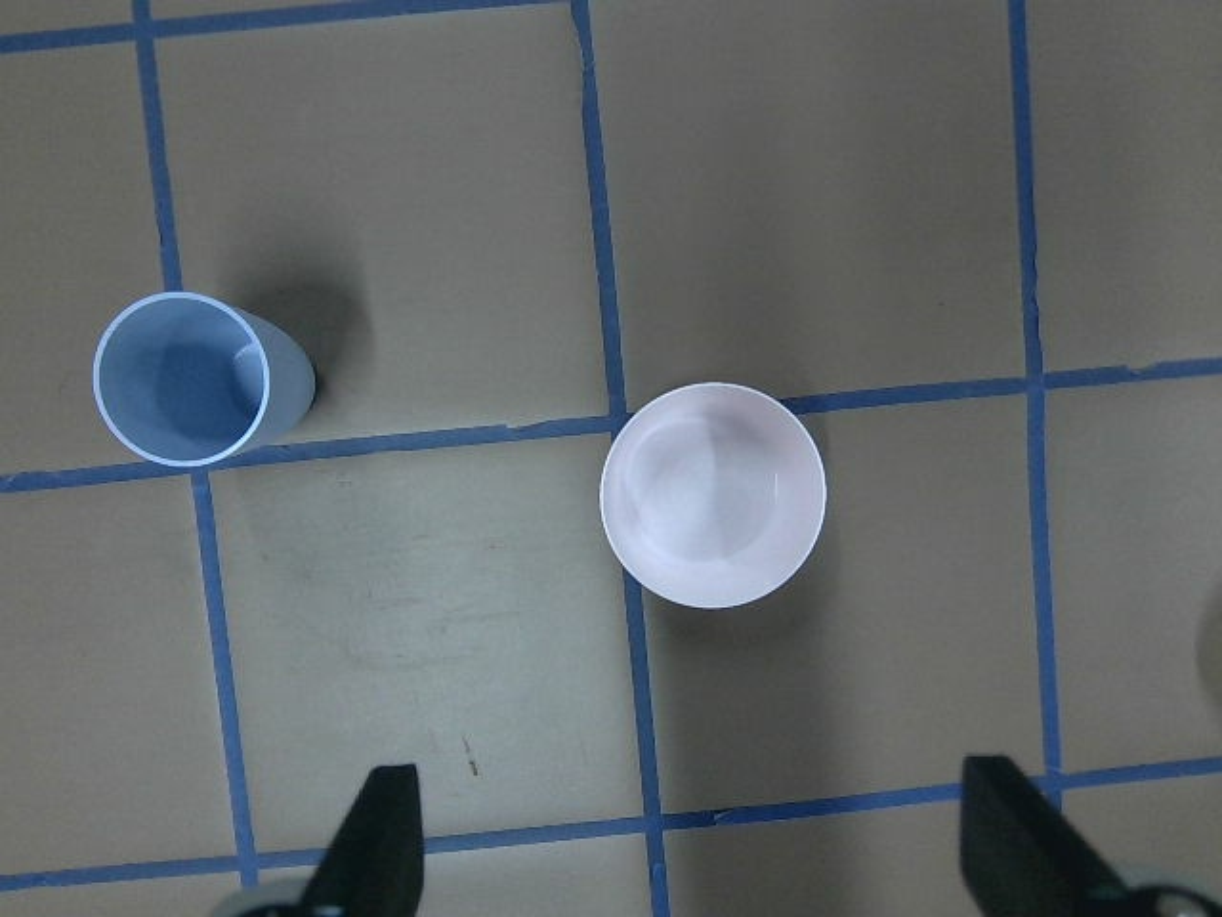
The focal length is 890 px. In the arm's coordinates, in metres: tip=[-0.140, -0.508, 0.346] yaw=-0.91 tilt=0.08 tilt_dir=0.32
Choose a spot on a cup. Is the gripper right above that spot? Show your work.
Cup: pixel (201, 381)
Where the gripper would land: (628, 547)
Offset right in the image ≈ -0.229 m
Offset up in the image ≈ 0.097 m
Image right, in the arm's axes = (cos(yaw), sin(yaw)) = (cos(-0.91), sin(-0.91)) = (0.614, -0.790)
Image up, in the arm's axes = (-sin(yaw), cos(yaw)) = (0.790, 0.614)
Move = offset right · image right + offset up · image up = -0.229 · (0.614, -0.790) + 0.097 · (0.790, 0.614) = (-0.064, 0.240) m
Target = tip + move = (-0.140, -0.508) + (-0.064, 0.240) = (-0.204, -0.268) m
Distance to move = √((-0.064)² + 0.240²) = 0.248 m
Lined up (within 0.02 m)? 0.248 ≥ 0.02, so no
